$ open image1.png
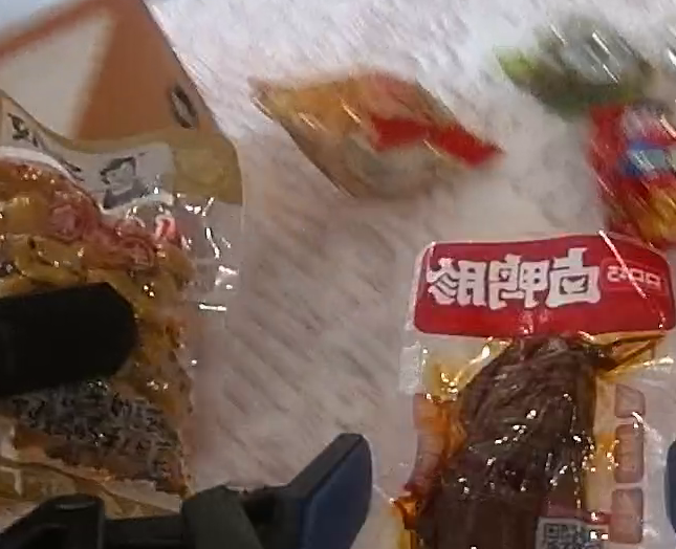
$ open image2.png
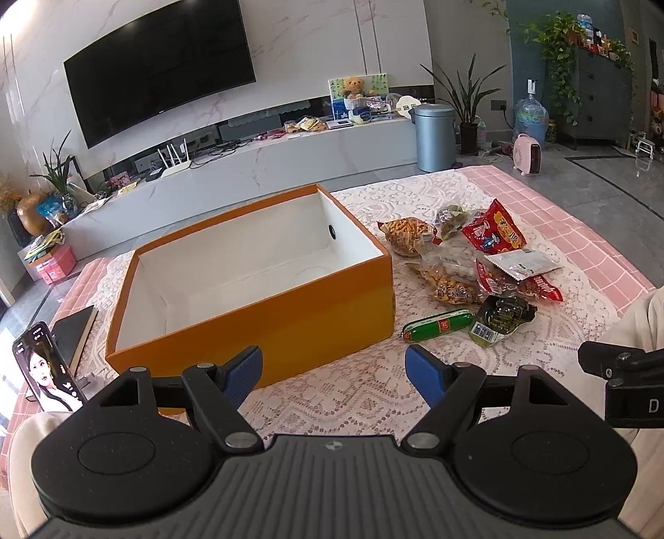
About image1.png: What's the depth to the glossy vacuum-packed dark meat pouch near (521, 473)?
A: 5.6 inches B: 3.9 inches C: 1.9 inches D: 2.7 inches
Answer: A
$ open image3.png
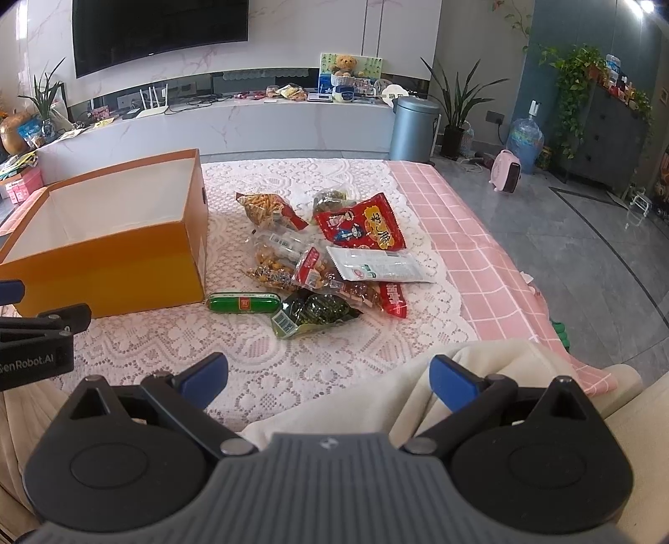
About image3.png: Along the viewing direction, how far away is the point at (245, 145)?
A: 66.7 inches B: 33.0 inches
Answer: A
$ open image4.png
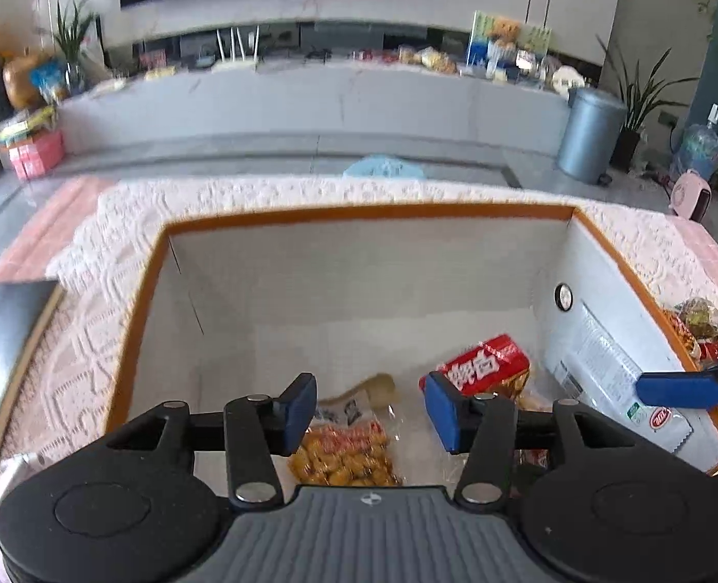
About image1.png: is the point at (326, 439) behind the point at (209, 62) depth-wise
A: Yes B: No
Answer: B
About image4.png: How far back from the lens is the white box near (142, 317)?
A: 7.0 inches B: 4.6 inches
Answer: A
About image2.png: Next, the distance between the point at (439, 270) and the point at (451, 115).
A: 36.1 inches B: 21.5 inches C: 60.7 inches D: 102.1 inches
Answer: C
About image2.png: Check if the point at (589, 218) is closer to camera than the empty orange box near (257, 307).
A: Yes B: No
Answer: B
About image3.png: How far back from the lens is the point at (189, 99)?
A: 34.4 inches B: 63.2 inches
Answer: B
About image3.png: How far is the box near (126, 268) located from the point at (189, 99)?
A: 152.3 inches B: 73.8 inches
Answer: B
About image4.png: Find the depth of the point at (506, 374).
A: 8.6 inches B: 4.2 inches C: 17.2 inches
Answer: A
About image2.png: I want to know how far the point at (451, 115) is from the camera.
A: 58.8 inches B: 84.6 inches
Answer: A
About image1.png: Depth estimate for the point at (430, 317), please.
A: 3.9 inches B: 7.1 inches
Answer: B
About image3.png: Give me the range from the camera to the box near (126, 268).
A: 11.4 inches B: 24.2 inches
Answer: A
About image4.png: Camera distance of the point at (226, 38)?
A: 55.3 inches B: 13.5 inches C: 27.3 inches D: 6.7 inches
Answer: A
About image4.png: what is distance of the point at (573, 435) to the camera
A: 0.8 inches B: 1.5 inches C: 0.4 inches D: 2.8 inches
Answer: D
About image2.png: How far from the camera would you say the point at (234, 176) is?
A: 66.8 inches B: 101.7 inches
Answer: A
